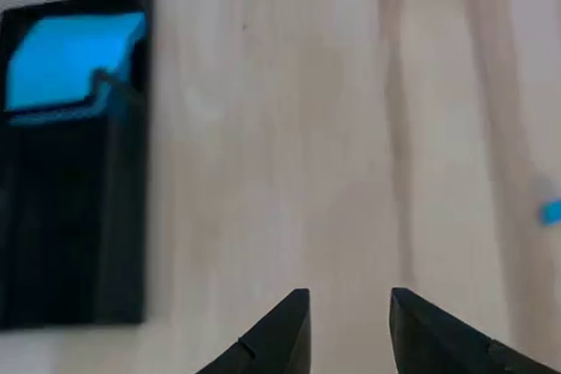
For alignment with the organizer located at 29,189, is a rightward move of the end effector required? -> No
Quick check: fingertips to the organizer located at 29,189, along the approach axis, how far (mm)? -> 124
